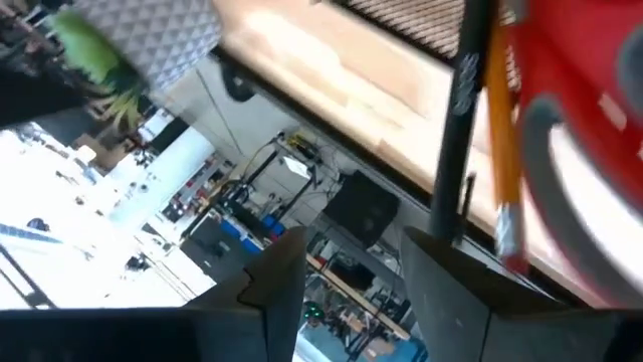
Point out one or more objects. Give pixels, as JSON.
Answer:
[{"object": "orange pencil", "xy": [499, 151]}, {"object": "dark pen", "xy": [457, 131]}, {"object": "red-handled scissors", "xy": [582, 151]}]

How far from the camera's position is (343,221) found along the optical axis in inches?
107.57

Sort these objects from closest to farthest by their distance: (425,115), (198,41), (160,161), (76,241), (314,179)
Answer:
(425,115), (198,41), (314,179), (76,241), (160,161)

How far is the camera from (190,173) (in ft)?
15.686

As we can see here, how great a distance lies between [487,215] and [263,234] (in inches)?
115.53

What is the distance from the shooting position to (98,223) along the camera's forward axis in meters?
4.127

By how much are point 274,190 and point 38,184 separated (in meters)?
2.687

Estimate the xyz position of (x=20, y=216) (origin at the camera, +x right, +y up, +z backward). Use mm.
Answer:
(-3302, -356, -3498)

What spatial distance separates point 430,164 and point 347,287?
2.696 metres

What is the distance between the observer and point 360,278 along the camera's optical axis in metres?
3.068

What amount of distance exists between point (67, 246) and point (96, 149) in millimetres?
1237

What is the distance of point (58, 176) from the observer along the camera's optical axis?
386.0cm

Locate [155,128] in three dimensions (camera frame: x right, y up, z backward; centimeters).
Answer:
(-247.6, 81.5, -473.4)

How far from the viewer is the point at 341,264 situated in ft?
10.014

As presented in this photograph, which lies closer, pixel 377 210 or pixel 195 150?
pixel 377 210

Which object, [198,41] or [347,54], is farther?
[198,41]

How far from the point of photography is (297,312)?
0.084 meters

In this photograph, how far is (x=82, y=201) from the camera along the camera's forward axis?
159.19 inches
